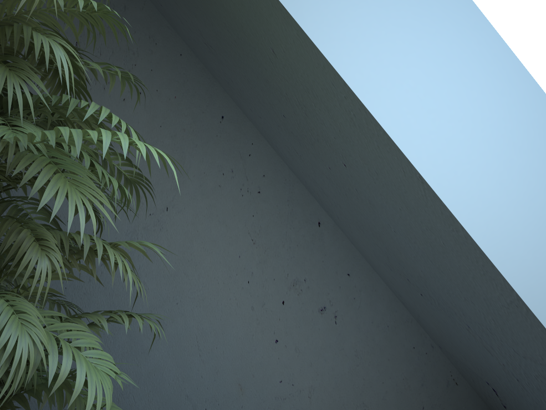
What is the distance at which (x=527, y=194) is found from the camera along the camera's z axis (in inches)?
41.5

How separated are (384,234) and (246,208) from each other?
700 mm

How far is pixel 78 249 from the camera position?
101 centimetres

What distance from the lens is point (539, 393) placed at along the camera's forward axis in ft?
4.67

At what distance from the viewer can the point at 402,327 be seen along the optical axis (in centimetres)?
217

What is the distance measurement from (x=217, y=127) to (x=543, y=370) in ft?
4.79

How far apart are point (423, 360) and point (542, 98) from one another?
145 centimetres

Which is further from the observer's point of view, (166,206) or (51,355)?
(166,206)

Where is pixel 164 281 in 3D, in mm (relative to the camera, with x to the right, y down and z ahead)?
(-455, 320, 2055)

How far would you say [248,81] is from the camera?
1668mm

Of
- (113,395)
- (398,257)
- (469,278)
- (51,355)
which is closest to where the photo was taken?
(51,355)

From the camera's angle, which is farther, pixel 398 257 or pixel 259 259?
pixel 259 259

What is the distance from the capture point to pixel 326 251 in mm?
2140

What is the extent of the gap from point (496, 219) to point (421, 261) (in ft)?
1.47

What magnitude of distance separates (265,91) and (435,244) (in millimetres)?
712

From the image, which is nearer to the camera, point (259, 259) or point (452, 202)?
point (452, 202)

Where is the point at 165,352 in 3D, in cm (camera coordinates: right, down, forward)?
(-45, 62, 205)

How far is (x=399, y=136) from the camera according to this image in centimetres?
102

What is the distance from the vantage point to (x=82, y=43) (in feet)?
6.70

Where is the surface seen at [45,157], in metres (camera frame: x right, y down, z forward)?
(-0.42, -0.09, 0.91)

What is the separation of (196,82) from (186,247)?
27.6 inches

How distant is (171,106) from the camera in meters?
2.08

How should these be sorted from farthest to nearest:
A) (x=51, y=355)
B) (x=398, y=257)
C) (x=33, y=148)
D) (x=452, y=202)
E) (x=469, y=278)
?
(x=398, y=257) → (x=469, y=278) → (x=452, y=202) → (x=33, y=148) → (x=51, y=355)
